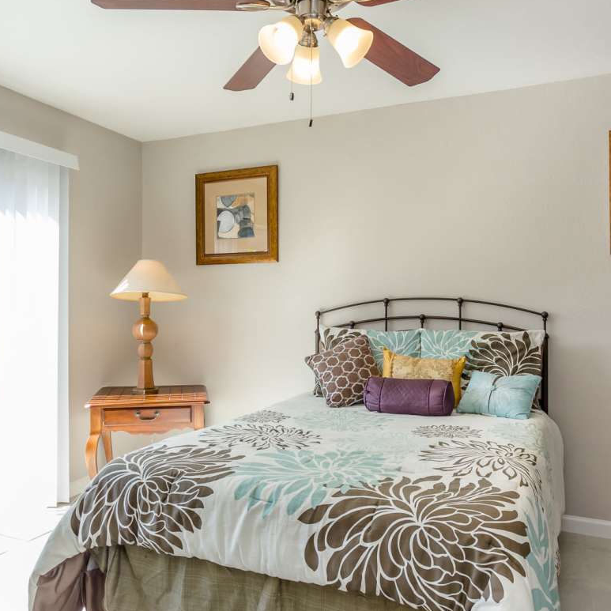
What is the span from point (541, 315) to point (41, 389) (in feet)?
9.31

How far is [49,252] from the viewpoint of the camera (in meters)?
3.38

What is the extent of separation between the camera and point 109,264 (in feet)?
12.7

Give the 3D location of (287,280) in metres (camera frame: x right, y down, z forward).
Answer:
(-0.12, -0.16, 3.73)

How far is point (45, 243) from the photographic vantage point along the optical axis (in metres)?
3.35

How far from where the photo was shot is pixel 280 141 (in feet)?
12.3

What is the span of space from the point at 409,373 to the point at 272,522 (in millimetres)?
1457

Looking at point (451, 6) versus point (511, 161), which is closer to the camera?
point (451, 6)

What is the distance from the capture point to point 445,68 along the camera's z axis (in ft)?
9.60

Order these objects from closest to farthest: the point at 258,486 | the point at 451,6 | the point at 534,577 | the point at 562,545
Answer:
the point at 534,577 < the point at 258,486 < the point at 451,6 < the point at 562,545

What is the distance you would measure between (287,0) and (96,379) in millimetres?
2800

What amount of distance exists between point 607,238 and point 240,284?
86.2 inches

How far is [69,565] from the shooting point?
1784 mm

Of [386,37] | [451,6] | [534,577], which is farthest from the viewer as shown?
[451,6]

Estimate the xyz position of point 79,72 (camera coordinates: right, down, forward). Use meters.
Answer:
(-1.16, -1.19, 2.95)

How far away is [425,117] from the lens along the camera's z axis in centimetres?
338

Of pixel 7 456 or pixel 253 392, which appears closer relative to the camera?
pixel 7 456

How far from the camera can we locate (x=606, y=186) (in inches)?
118

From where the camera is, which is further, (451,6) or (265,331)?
(265,331)

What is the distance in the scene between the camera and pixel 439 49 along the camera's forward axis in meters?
2.72

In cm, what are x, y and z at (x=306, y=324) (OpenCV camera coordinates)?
(0, 12, 367)

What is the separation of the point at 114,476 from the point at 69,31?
192cm

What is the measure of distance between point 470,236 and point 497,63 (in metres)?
0.90
